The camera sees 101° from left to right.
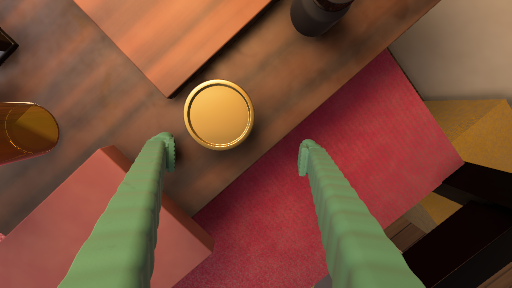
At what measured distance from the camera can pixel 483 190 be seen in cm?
40.3

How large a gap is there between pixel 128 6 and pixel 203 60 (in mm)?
100

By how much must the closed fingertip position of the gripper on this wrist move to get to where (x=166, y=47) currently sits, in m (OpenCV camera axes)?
(-0.082, -0.127, -0.048)

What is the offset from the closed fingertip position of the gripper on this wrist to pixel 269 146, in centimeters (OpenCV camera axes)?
(4.4, -0.8, 0.2)

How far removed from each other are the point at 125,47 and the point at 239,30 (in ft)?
0.445

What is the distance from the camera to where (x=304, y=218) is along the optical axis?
0.471 meters

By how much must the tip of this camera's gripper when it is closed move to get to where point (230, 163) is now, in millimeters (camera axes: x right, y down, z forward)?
(-12, 16, 3)

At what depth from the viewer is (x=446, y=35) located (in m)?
0.778

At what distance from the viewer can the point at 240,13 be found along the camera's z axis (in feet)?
0.828

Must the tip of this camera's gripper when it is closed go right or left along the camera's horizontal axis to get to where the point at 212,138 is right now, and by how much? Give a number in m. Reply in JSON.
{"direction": "left", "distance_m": 0.026}

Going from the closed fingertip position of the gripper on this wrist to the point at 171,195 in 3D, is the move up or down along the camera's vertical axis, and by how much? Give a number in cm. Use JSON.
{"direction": "down", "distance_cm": 6.2}

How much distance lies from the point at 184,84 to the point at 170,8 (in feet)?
0.279

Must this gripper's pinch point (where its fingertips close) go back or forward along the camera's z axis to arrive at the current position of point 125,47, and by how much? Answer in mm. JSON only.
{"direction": "back", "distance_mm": 51}

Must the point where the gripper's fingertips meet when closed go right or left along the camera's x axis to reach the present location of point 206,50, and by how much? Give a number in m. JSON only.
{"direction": "left", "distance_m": 0.035}

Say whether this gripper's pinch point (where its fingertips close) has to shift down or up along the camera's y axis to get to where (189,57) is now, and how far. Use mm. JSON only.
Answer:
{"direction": "up", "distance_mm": 116}

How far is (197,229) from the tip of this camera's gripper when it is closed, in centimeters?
12.5

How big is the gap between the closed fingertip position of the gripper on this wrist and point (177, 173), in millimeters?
92

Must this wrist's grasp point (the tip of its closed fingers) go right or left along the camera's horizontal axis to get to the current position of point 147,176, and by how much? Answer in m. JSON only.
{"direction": "left", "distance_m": 0.050}

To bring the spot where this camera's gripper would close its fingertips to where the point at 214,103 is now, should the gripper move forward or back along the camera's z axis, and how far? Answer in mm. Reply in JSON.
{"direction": "back", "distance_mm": 63}

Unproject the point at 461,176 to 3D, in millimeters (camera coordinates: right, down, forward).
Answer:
(437, 69, 454)
